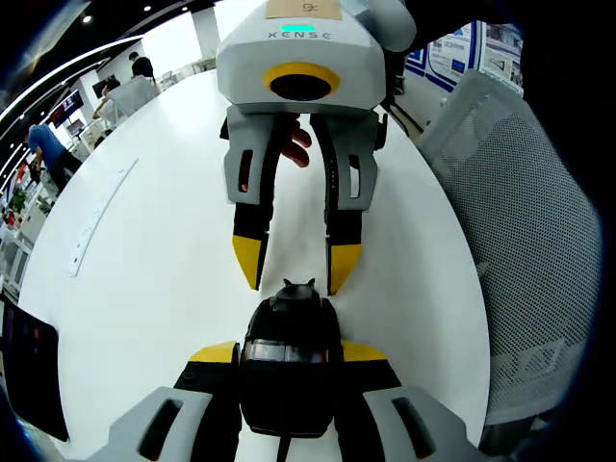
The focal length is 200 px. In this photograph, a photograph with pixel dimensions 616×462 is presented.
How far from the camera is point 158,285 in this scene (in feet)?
0.593

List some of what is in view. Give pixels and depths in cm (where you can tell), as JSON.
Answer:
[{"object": "grey mesh chair", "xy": [520, 242]}, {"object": "case", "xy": [290, 366], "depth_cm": 7.0}]

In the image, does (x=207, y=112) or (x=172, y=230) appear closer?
(x=172, y=230)

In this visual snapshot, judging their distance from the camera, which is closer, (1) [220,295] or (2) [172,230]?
(1) [220,295]

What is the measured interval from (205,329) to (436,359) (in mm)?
208

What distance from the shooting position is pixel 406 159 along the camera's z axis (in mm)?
271

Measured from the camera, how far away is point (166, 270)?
0.189 metres

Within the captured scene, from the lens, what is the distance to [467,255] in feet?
0.587

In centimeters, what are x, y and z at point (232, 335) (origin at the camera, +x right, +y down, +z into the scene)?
(-5.4, 7.6, 15.5)

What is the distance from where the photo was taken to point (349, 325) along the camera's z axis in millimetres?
156

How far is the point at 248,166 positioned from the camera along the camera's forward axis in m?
0.120

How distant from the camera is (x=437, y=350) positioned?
13.4cm

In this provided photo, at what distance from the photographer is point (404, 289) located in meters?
0.168

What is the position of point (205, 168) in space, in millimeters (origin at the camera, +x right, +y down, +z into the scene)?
(-140, -117, 277)

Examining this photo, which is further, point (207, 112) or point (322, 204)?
point (207, 112)

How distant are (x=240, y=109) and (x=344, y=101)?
0.059 metres

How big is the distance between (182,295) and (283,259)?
10.7 centimetres

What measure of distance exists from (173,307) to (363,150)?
207mm
